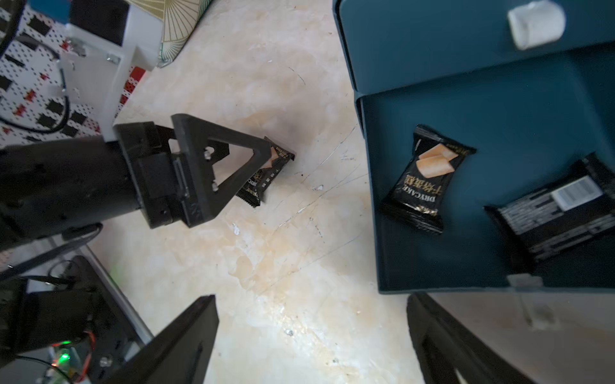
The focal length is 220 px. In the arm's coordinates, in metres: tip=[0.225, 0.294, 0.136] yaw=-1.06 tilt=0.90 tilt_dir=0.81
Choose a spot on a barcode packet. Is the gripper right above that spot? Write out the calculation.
Barcode packet: at (556, 211)
Where the gripper would land: (355, 296)
Error right in the image ≈ 0.155 m
Error up in the image ≈ 0.059 m
Image right, in the arm's axes = (cos(yaw), sin(yaw)) = (cos(-1.06), sin(-1.06)) = (0.489, -0.872)
Image up, in the arm's axes = (-sin(yaw), cos(yaw)) = (0.872, 0.489)
Move = error right × image right + error up × image up = 0.155 × (0.489, -0.872) + 0.059 × (0.872, 0.489) = (0.127, -0.106) m
Goal = tip + move = (0.225, 0.294) + (0.127, -0.106) = (0.352, 0.188) m
Distance to move = √(0.127² + (-0.106)²) = 0.165 m
Lined up (within 0.02 m)? 0.165 ≥ 0.02, so no
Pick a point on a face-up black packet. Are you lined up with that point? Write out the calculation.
Face-up black packet: at (413, 200)
Where the gripper would land: (355, 296)
Error right in the image ≈ 0.060 m
Error up in the image ≈ 0.076 m
Image right, in the arm's axes = (cos(yaw), sin(yaw)) = (cos(-1.06), sin(-1.06)) = (0.489, -0.872)
Image up, in the arm's axes = (-sin(yaw), cos(yaw)) = (0.872, 0.489)
Move = error right × image right + error up × image up = 0.060 × (0.489, -0.872) + 0.076 × (0.872, 0.489) = (0.096, -0.015) m
Goal = tip + move = (0.225, 0.294) + (0.096, -0.015) = (0.321, 0.279) m
Distance to move = √(0.096² + (-0.015)²) = 0.097 m
Lined up (within 0.02 m)? 0.097 ≥ 0.02, so no
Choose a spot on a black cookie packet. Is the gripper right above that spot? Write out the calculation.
Black cookie packet: at (250, 194)
Where the gripper would land: (355, 296)
Error right in the image ≈ -0.113 m
Error up in the image ≈ 0.103 m
Image right, in the arm's axes = (cos(yaw), sin(yaw)) = (cos(-1.06), sin(-1.06)) = (0.489, -0.872)
Image up, in the arm's axes = (-sin(yaw), cos(yaw)) = (0.872, 0.489)
Move = error right × image right + error up × image up = -0.113 × (0.489, -0.872) + 0.103 × (0.872, 0.489) = (0.035, 0.149) m
Goal = tip + move = (0.225, 0.294) + (0.035, 0.149) = (0.260, 0.443) m
Distance to move = √(0.035² + 0.149²) = 0.153 m
Lined up (within 0.02 m)? 0.153 ≥ 0.02, so no
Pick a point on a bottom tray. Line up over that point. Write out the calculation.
Bottom tray: at (530, 109)
Where the gripper would land: (355, 296)
Error right in the image ≈ 0.169 m
Error up in the image ≈ 0.148 m
Image right, in the arm's axes = (cos(yaw), sin(yaw)) = (cos(-1.06), sin(-1.06)) = (0.489, -0.872)
Image up, in the arm's axes = (-sin(yaw), cos(yaw)) = (0.872, 0.489)
Move = error right × image right + error up × image up = 0.169 × (0.489, -0.872) + 0.148 × (0.872, 0.489) = (0.212, -0.075) m
Goal = tip + move = (0.225, 0.294) + (0.212, -0.075) = (0.437, 0.219) m
Distance to move = √(0.212² + (-0.075)²) = 0.225 m
Already lined up (within 0.02 m)? 0.225 ≥ 0.02, so no
